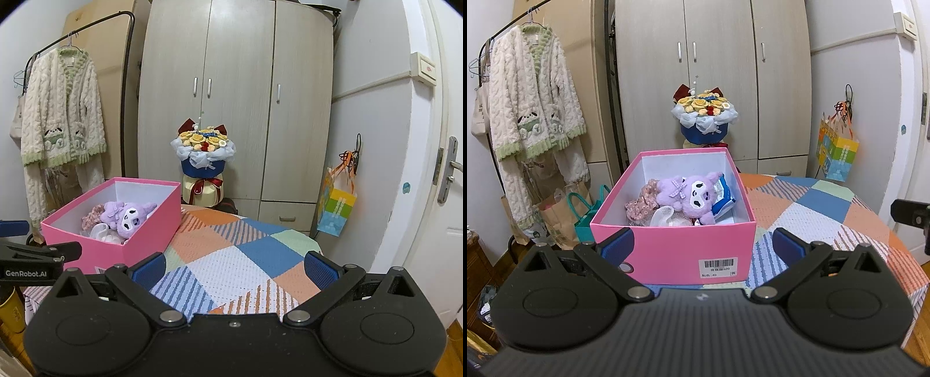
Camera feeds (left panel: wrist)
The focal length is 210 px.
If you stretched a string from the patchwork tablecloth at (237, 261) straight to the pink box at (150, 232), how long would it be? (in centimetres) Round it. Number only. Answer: 18
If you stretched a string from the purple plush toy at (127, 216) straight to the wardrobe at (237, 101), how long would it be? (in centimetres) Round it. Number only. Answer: 85
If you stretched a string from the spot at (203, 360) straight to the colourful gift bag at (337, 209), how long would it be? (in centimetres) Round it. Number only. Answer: 83
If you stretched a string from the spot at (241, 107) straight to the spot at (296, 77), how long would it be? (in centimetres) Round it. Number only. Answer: 35
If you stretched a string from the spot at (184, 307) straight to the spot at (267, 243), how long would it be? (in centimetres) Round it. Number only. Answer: 27
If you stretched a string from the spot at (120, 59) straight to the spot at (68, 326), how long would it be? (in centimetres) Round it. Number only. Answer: 145
